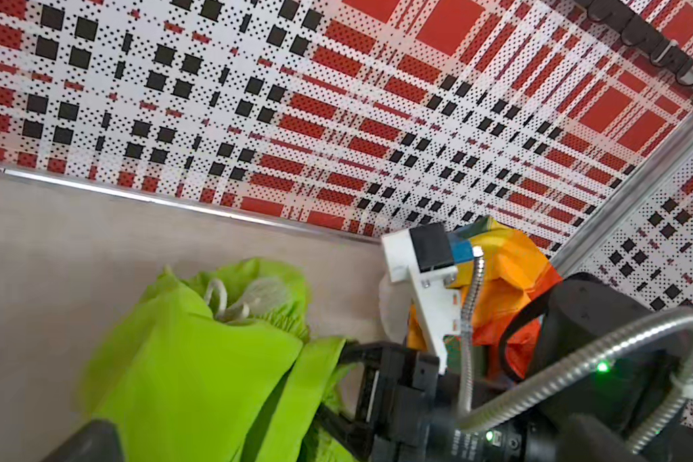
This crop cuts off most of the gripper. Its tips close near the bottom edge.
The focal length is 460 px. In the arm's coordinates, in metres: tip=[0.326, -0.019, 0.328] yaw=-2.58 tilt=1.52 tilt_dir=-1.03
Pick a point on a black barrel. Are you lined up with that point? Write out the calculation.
Black barrel: at (462, 444)
Spot straight below the gripper: below the image
Gap right in the image ~ 0.135 m
Gap up in the image ~ 0.100 m
Image right, in the arm's axes = (cos(yaw), sin(yaw)) = (cos(-2.58), sin(-2.58)) = (-0.846, -0.533)
Image up, in the arm's axes = (-sin(yaw), cos(yaw)) = (0.533, -0.846)
Move = gap right * image right + gap up * image up = 0.135 * (-0.846, -0.533) + 0.100 * (0.533, -0.846) = (-0.061, -0.157) m
New position = tip + move = (0.326, -0.019) + (-0.061, -0.157) = (0.265, -0.176) m
Length of the move = sqrt((-0.061)**2 + (-0.157)**2) = 0.168 m
Lined up (within 0.02 m)? 0.168 >= 0.02, so no
